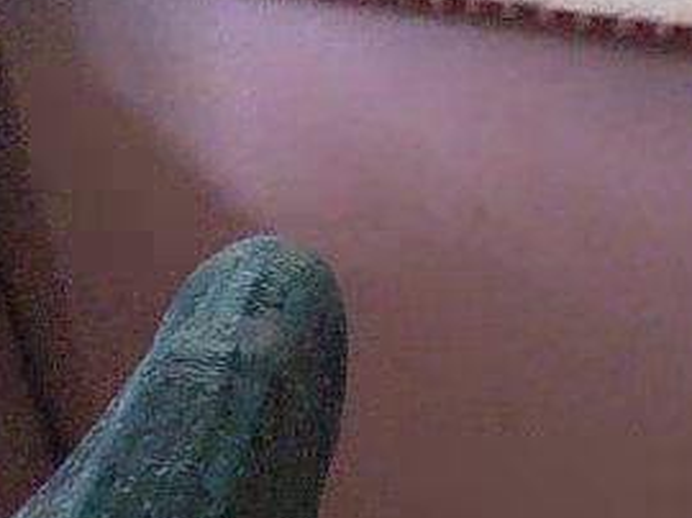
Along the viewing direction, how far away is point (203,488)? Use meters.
Depth: 0.067 m.

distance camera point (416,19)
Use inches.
The depth is 23.7 in.

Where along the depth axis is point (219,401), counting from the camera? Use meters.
Somewhere near 0.073 m.

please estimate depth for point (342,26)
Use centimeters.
About 63.0 cm.

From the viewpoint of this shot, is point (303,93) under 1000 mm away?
yes

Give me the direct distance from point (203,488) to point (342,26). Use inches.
About 23.0 in, straight-line.

